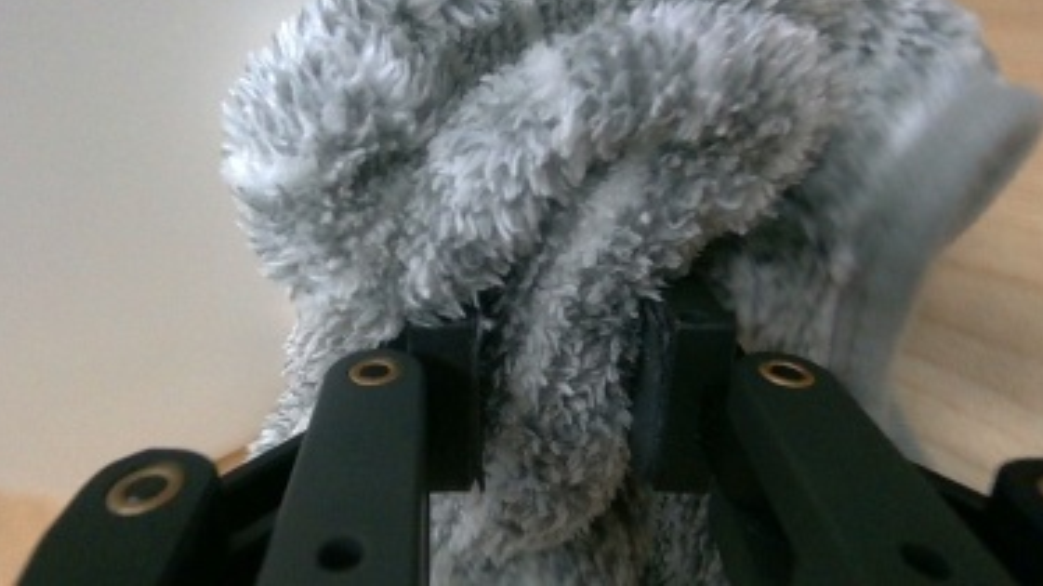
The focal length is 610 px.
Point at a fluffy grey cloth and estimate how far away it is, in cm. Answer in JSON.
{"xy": [592, 138], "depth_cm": 7.3}
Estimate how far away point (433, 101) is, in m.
0.08
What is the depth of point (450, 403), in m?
0.08
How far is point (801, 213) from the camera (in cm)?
8.5
